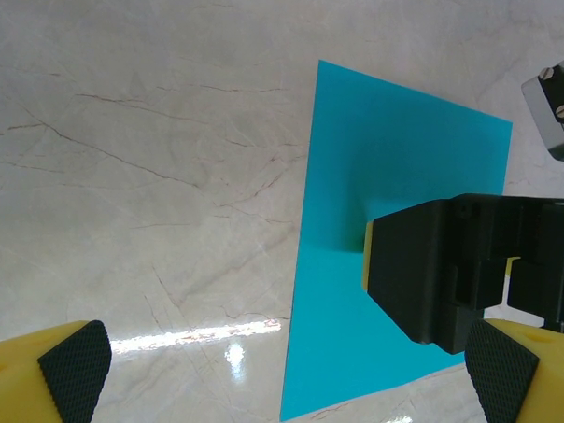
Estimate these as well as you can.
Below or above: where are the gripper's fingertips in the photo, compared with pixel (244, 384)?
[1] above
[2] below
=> 1
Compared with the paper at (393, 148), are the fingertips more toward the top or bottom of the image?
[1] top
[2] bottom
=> 2
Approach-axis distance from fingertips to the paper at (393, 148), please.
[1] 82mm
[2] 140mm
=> 2
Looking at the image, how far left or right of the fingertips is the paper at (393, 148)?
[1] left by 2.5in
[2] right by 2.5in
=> 2
